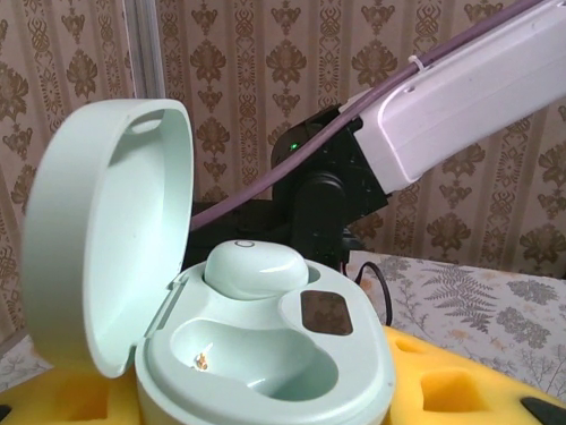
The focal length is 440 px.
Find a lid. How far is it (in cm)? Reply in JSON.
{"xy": [88, 196], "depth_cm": 6.1}
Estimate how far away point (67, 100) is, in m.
0.649
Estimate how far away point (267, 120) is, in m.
0.769
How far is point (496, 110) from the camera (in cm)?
26.2
